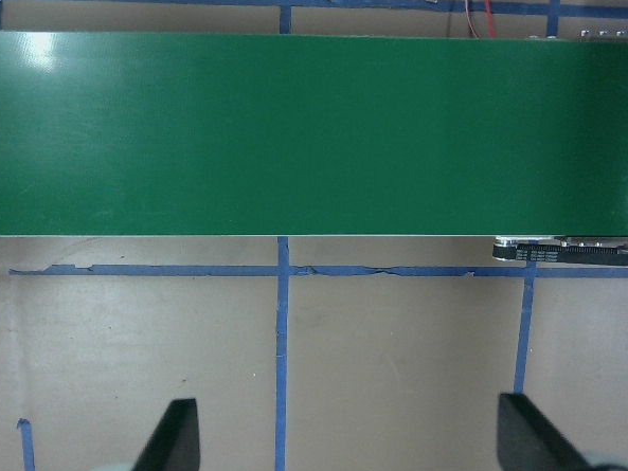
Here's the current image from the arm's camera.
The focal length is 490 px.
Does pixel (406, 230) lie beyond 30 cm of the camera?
yes
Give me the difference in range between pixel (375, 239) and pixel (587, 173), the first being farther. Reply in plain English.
Something like 7.3 cm.
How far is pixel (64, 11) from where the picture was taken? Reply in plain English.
40.2 cm, roughly.
